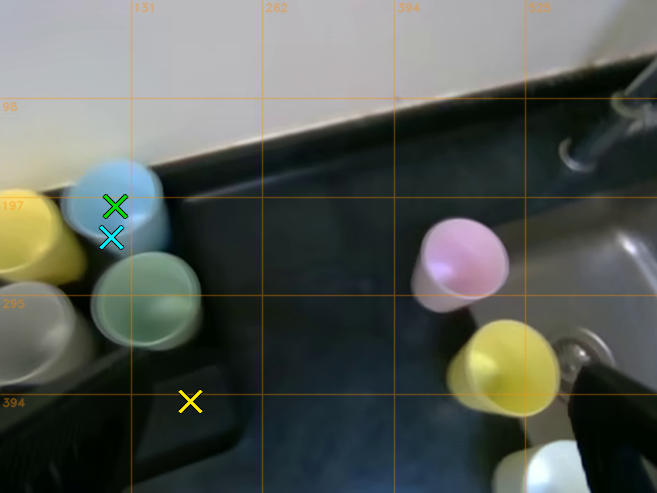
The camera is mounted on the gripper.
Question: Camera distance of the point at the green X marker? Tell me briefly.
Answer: Looks like 410 mm.

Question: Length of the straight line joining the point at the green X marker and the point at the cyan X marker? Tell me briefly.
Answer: 57 mm or so.

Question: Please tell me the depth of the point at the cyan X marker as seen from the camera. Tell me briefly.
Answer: It's roughly 365 mm from the lens.

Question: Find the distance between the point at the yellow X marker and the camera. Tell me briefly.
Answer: I'd estimate 394 mm.

